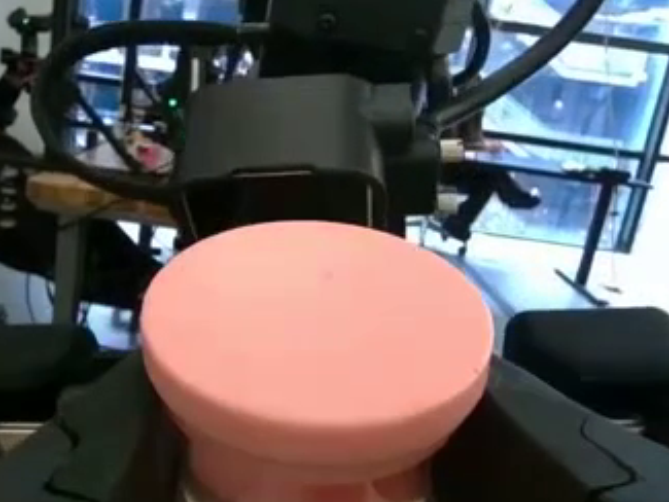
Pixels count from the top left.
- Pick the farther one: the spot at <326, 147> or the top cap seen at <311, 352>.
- The spot at <326, 147>
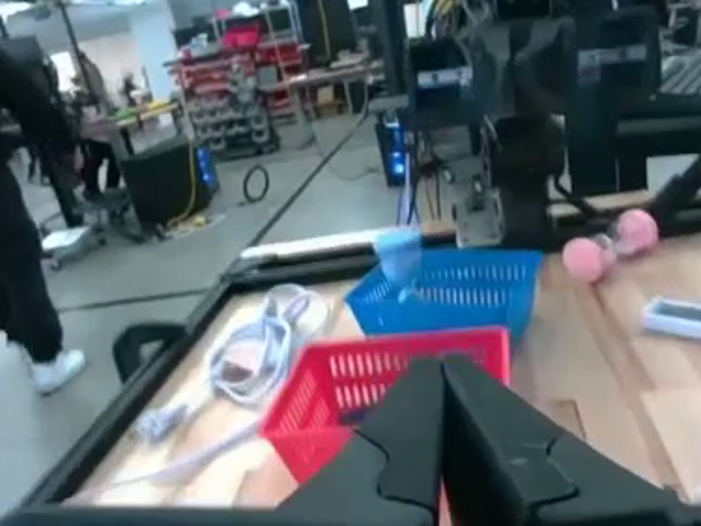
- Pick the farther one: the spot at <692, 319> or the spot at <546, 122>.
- The spot at <546, 122>
